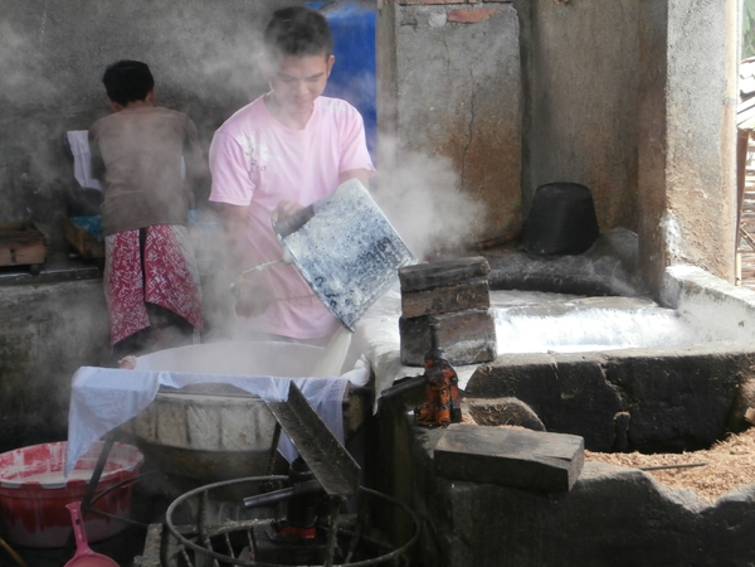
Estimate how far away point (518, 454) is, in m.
3.090
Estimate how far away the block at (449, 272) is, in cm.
348.0
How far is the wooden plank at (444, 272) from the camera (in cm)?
348.0
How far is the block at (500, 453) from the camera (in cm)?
312.0
